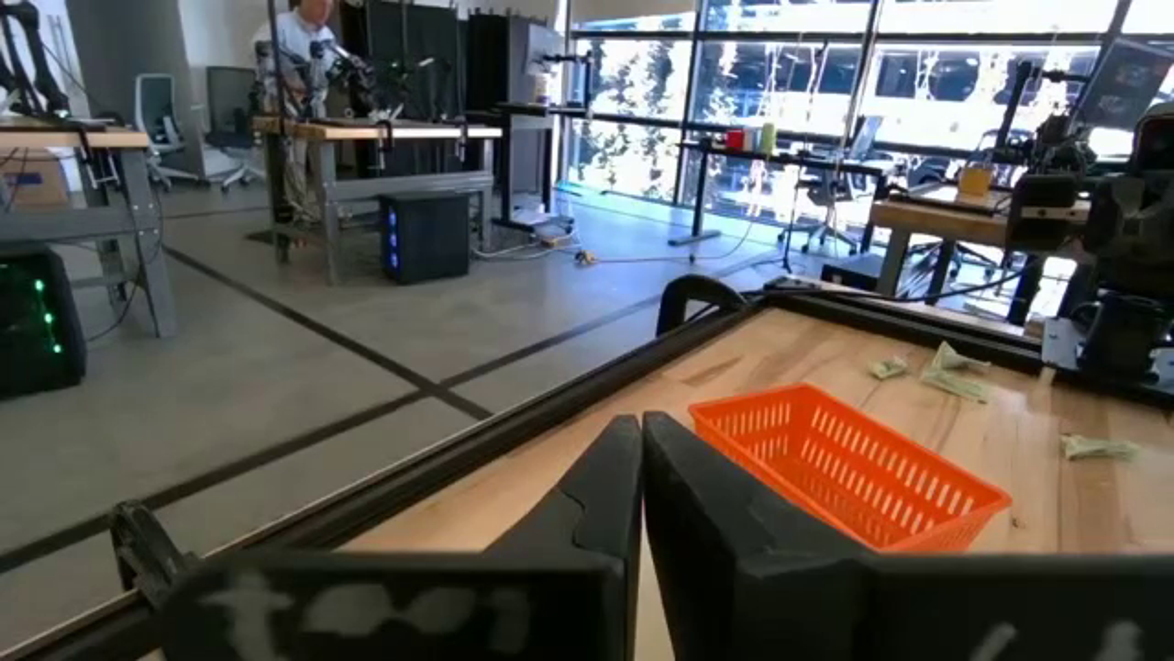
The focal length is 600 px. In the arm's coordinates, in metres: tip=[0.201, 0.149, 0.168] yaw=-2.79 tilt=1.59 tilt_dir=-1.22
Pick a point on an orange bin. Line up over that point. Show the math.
Orange bin: pixel (903, 502)
Going straight down, the gripper lands: below the image
Error right in the image ≈ 0.196 m
Error up in the image ≈ 0.218 m
Image right, in the arm's axes = (cos(yaw), sin(yaw)) = (cos(-2.79), sin(-2.79)) = (-0.939, -0.344)
Image up, in the arm's axes = (-sin(yaw), cos(yaw)) = (0.344, -0.939)
Move = error right × image right + error up × image up = 0.196 × (-0.939, -0.344) + 0.218 × (0.344, -0.939) = (-0.109, -0.272) m
Target = tip + move = (0.201, 0.149) + (-0.109, -0.272) = (0.092, -0.123) m
Distance to move = √((-0.109)² + (-0.272)²) = 0.293 m
Lined up before the move (within 0.02 m)? 0.293 ≥ 0.02, so no
